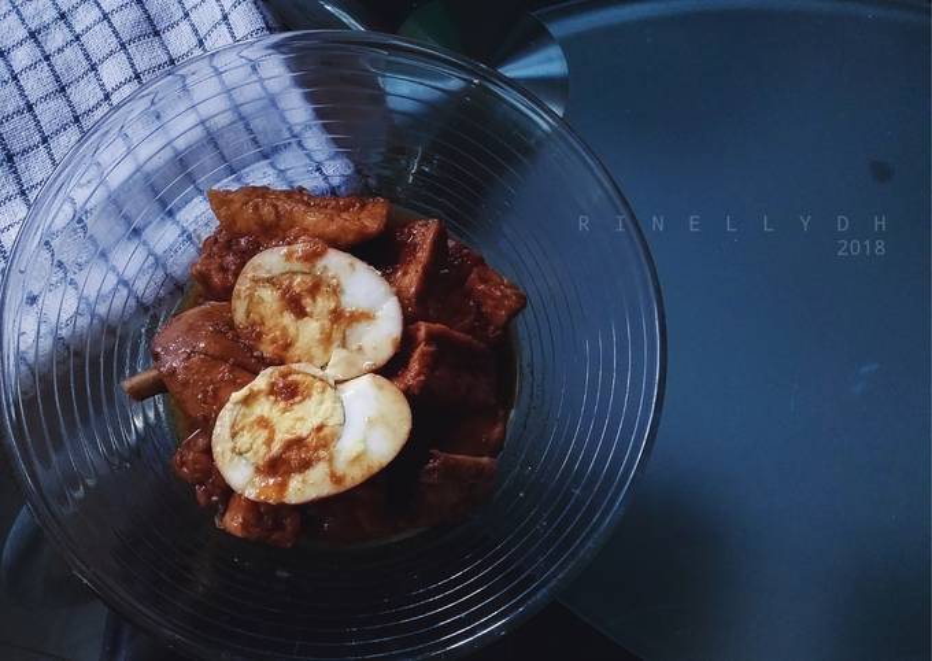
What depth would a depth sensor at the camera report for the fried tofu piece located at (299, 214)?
476 millimeters
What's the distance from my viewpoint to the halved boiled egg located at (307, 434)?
454 millimeters
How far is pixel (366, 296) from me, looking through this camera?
465 millimeters
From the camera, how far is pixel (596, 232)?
499 millimeters
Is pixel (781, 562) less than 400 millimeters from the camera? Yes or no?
no
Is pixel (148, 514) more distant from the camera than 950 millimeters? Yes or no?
no
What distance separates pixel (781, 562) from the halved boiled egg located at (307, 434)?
172 millimeters
